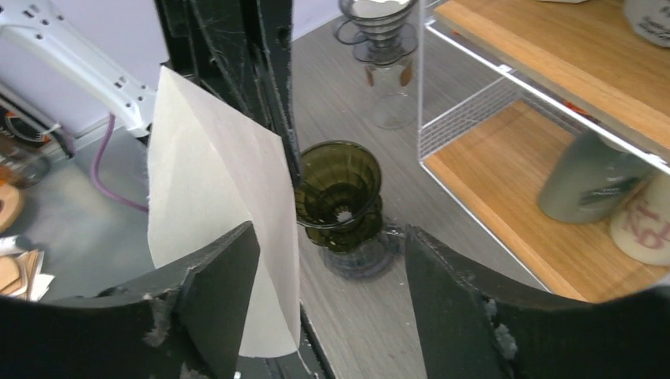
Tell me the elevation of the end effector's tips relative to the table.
32.0 cm

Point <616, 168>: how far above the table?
13.7 cm

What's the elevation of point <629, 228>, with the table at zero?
5.7 cm

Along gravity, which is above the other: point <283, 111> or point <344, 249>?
Point <283, 111>

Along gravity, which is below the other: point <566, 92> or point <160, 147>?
Point <566, 92>

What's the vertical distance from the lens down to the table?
45.3 cm

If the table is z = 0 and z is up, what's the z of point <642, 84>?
25.2 cm

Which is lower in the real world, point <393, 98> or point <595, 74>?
Point <393, 98>

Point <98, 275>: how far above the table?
0.0 cm

